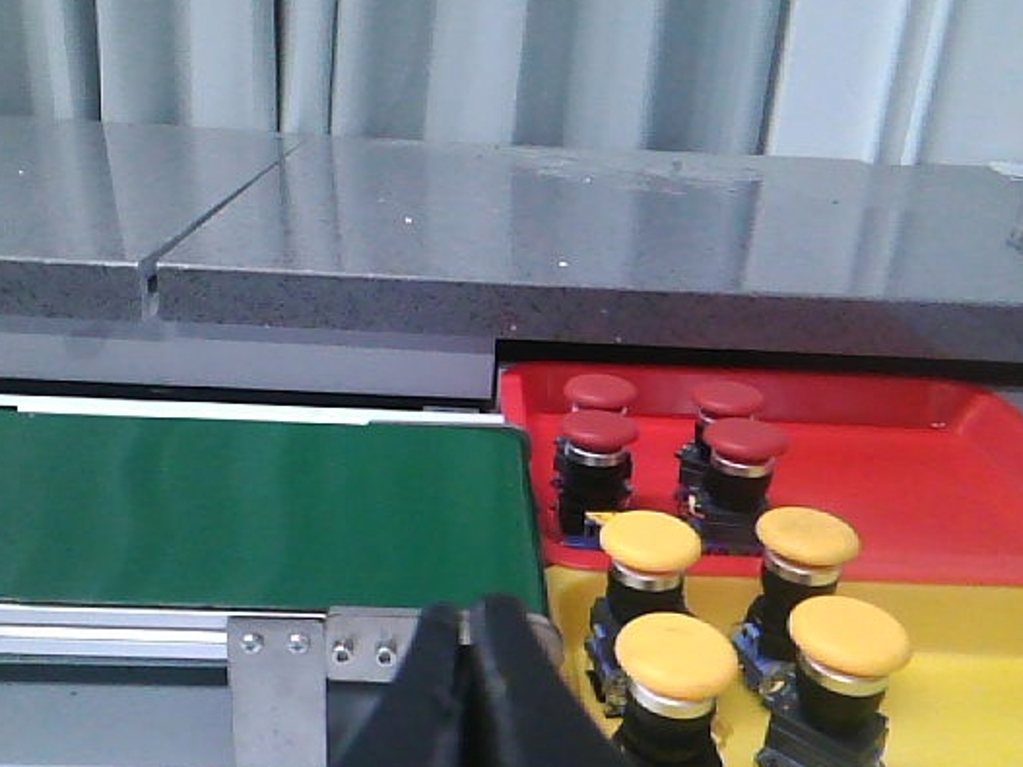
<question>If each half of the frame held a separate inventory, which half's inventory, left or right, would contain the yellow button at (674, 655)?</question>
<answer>right</answer>
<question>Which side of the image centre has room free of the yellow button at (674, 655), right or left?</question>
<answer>left</answer>
